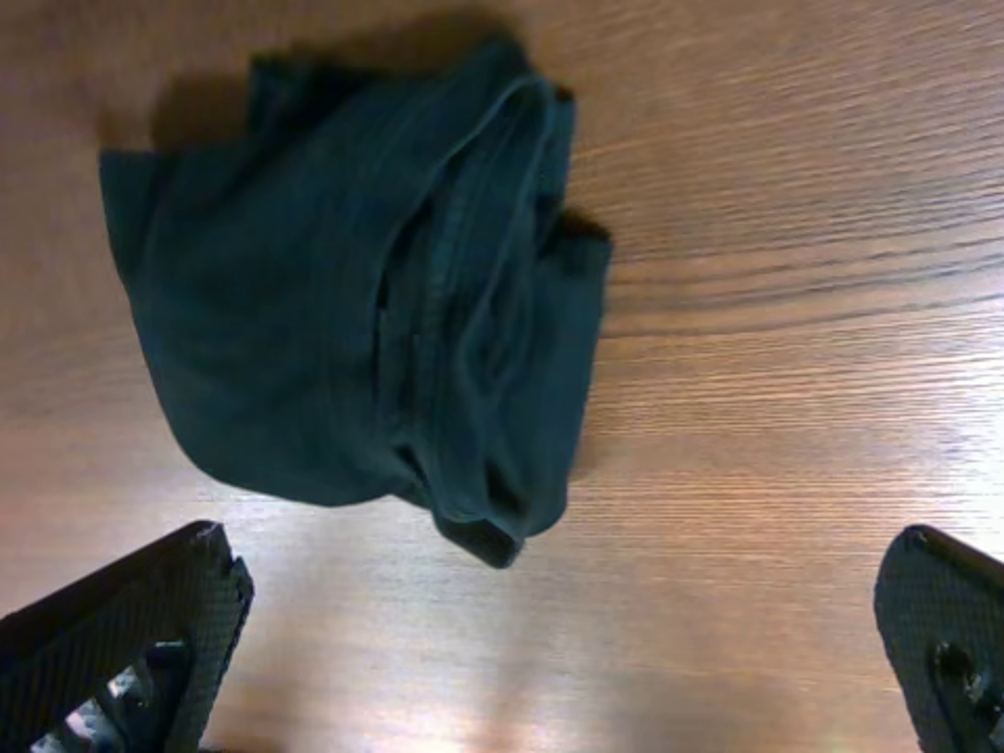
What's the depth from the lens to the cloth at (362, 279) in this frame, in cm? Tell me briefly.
Around 21.4 centimetres.
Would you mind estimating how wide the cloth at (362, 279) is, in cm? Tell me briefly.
Approximately 17.3 centimetres.
